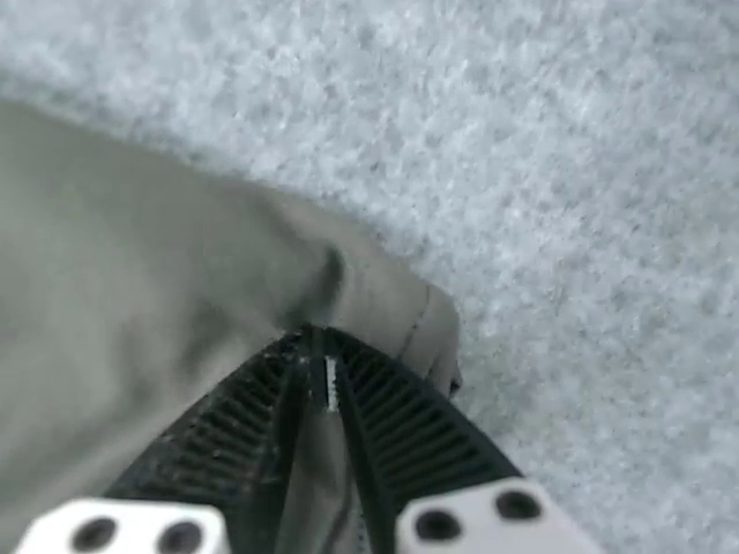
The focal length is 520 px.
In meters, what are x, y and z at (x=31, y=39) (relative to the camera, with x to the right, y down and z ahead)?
(-0.061, -0.043, 0.097)

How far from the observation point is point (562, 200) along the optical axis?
11.4cm

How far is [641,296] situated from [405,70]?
0.074 meters

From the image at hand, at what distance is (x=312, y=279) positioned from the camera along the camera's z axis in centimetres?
11.3

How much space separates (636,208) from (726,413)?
6.1 centimetres

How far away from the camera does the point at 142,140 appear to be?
0.341 feet

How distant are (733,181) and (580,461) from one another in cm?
7.4

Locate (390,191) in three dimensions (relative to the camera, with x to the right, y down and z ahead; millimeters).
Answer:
(6, -16, 110)

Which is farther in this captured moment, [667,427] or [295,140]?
[667,427]

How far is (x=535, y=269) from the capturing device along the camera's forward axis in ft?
0.386

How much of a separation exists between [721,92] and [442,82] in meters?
0.059

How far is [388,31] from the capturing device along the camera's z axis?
0.336 ft

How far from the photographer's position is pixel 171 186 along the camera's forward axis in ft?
0.340

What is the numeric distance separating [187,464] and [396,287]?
0.175 feet

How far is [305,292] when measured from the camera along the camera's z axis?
11.4 cm

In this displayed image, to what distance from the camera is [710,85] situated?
10.9cm

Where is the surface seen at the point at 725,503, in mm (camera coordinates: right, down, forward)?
(97, 63, 139)

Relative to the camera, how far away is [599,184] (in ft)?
0.372

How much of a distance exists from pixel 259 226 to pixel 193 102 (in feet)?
0.089

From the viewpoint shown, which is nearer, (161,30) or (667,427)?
(161,30)
